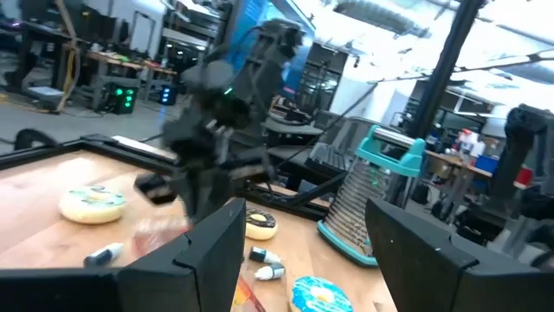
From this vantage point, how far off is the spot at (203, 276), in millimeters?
Its depth is about 64 mm.

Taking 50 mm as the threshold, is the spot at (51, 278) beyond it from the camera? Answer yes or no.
No

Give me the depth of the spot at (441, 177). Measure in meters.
Estimated at 4.565 m.

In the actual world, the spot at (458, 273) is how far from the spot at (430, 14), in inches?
That's roughly 207.4 in.

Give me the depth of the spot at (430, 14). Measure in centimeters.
It's about 425.1 cm away.

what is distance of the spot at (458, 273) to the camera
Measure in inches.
Roughly 2.3 in from the viewpoint.

